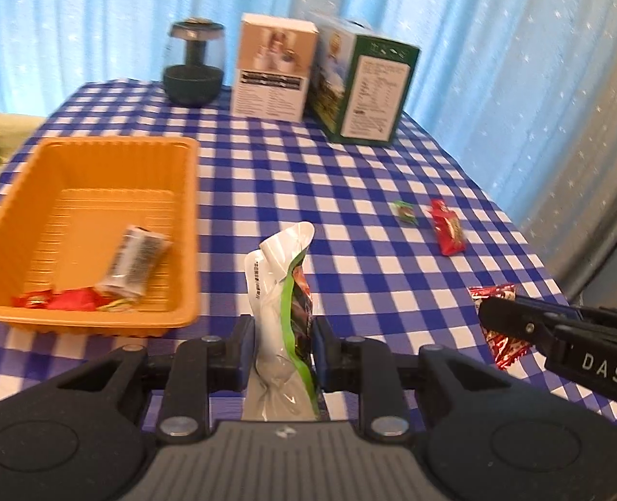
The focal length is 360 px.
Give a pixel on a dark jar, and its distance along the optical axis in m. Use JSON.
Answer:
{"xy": [194, 64], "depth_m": 0.590}

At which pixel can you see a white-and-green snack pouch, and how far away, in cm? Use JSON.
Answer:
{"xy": [283, 278], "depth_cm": 15.2}

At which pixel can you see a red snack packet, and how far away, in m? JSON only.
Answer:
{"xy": [448, 234], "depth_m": 0.460}

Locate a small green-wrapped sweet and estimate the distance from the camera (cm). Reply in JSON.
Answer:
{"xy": [406, 211], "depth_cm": 49.6}

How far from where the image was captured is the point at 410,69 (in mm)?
545

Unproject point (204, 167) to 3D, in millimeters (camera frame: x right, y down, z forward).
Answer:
(-146, -117, 484)

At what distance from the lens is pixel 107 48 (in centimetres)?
80.8

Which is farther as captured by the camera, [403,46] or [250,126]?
[250,126]

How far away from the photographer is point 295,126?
2.113 ft

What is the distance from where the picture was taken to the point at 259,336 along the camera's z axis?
136 mm

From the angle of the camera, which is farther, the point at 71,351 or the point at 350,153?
the point at 350,153

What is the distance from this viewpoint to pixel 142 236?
1.114 ft

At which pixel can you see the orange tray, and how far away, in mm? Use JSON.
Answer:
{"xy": [191, 201], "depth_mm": 334}

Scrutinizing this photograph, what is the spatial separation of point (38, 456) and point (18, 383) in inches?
10.75

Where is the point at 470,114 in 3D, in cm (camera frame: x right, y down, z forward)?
(46.8, -38.1, 90.1)

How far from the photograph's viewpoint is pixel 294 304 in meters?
0.15

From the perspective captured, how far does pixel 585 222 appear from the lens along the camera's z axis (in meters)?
1.02

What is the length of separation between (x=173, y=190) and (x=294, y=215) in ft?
0.52

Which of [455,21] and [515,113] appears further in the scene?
[515,113]

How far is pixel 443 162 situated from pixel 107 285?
619mm

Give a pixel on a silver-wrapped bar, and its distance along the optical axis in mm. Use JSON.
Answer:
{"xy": [136, 261], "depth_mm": 316}

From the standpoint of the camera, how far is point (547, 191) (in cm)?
109.4

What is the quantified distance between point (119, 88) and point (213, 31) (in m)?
0.26
